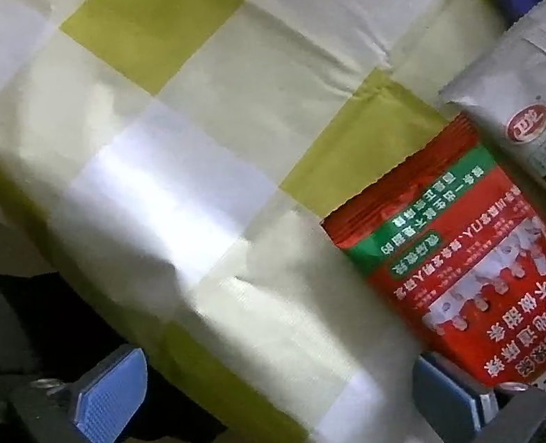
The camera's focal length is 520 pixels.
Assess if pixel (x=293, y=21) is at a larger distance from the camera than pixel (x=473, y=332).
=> yep
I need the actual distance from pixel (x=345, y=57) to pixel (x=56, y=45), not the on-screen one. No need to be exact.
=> Roughly 11 centimetres.
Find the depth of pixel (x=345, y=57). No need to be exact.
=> I'd say 17 centimetres.
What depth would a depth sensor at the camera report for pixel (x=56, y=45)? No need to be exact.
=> Pixel (x=56, y=45) sits about 18 centimetres away.
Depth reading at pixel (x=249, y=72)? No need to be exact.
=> It's roughly 17 centimetres from the lens.
